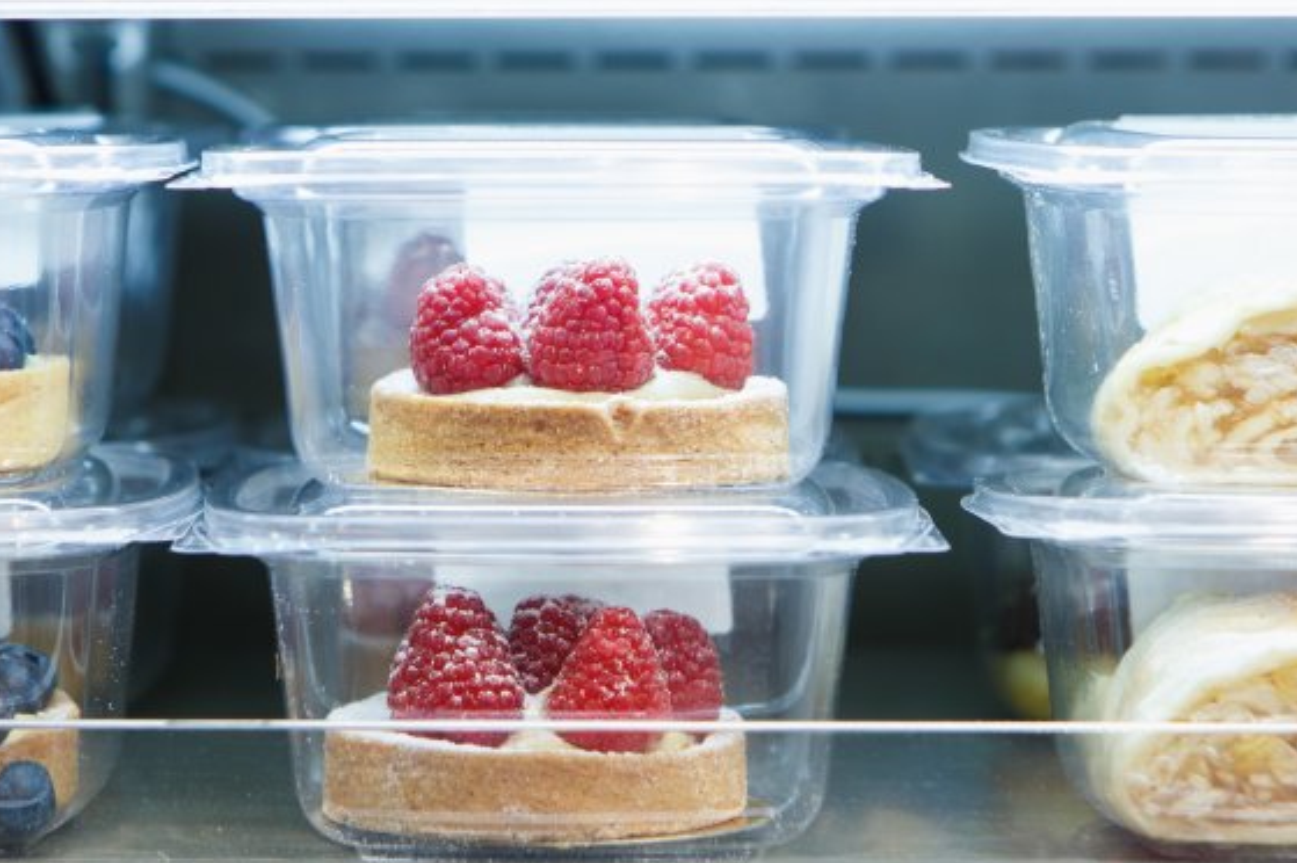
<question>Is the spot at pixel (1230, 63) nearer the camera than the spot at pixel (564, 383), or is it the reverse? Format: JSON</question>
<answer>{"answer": "spot at pixel (564, 383)"}</answer>
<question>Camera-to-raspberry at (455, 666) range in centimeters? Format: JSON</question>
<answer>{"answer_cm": 60.8}</answer>
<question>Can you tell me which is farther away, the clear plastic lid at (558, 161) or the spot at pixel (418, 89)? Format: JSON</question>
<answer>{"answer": "spot at pixel (418, 89)"}</answer>
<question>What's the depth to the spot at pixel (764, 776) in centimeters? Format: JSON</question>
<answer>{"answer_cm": 62.8}</answer>
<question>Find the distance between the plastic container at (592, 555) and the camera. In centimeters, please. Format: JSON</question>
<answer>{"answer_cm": 62.5}</answer>
